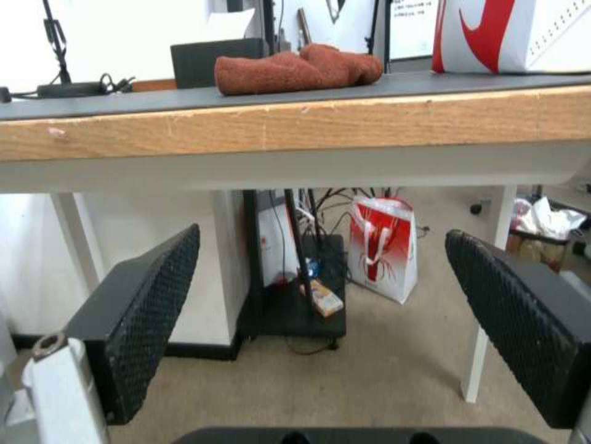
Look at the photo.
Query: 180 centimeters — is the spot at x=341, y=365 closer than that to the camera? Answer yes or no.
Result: yes
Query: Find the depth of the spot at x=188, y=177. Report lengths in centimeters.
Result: 19.1
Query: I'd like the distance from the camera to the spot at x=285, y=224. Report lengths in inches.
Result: 48.2
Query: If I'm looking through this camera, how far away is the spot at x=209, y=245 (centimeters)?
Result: 101.1
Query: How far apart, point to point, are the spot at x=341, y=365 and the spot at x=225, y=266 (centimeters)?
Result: 48.9
